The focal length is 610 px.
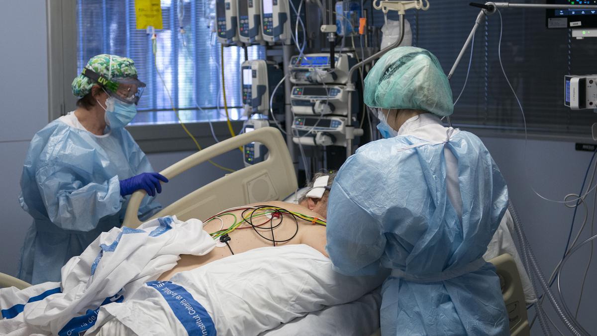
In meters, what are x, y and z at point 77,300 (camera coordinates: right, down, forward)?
(-0.66, 0.40, 1.81)

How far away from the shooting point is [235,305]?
1.77m

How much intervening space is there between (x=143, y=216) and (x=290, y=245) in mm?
925

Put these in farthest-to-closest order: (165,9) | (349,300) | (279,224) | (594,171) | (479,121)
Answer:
1. (165,9)
2. (479,121)
3. (594,171)
4. (279,224)
5. (349,300)

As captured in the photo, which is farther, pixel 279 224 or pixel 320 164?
pixel 320 164

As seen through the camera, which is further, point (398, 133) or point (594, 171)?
point (594, 171)

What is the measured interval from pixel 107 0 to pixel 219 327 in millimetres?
2853

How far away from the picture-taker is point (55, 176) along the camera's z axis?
239 centimetres

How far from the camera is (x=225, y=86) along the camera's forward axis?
4.46 meters

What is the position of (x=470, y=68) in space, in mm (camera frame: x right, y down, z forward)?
(958, -552, 3379)

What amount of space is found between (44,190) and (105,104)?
459 mm

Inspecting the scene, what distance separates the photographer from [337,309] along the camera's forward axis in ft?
6.22

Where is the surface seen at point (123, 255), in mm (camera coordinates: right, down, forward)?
(-565, 283, 1959)

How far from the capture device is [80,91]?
2.58 meters

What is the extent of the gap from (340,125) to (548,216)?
1159 mm

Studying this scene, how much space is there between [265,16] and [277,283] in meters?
1.98

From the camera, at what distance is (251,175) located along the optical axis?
106 inches

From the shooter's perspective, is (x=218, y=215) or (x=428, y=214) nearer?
(x=428, y=214)

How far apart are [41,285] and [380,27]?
2316 mm

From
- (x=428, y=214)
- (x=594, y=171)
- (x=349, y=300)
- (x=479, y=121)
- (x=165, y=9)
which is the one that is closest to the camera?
(x=428, y=214)

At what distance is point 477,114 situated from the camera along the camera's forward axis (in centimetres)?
340

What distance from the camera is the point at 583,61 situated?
2912 mm

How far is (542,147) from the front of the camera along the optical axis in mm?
3070
